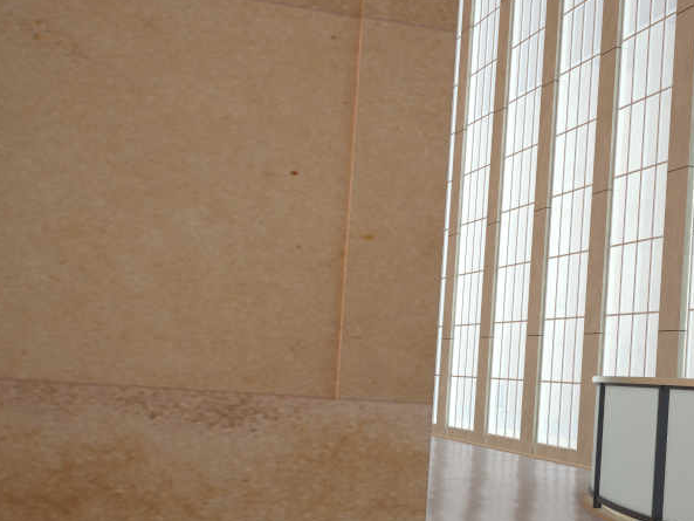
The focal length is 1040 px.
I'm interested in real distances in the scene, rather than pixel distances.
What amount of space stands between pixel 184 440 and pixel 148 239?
104 centimetres

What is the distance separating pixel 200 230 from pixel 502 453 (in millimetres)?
18630

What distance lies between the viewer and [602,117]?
2588 cm

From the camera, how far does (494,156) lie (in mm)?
32178

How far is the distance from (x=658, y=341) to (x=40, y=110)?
62.9 feet

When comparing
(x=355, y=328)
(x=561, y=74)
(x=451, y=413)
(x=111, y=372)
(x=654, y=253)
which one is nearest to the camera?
(x=111, y=372)

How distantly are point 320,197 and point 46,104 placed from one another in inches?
57.2

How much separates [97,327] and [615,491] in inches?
352

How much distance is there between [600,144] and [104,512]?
2236 cm

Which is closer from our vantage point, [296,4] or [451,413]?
[296,4]

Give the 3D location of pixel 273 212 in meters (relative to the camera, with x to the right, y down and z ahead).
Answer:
(-0.39, -0.25, 5.52)

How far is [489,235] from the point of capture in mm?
31909

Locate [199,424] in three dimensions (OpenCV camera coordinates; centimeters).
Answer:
(-76, 84, 528)

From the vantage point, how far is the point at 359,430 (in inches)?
217

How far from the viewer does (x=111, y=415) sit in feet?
17.0

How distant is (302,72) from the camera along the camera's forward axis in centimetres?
563

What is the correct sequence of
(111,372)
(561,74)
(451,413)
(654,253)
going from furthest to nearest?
(451,413)
(561,74)
(654,253)
(111,372)

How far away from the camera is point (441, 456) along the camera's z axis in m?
21.1

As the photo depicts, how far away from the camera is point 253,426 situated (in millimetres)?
5354

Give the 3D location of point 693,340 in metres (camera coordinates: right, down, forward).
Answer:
(7.23, 1.66, 21.34)

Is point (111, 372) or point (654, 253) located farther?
point (654, 253)

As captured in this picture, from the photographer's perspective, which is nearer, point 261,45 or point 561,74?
point 261,45

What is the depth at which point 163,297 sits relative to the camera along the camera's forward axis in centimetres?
532
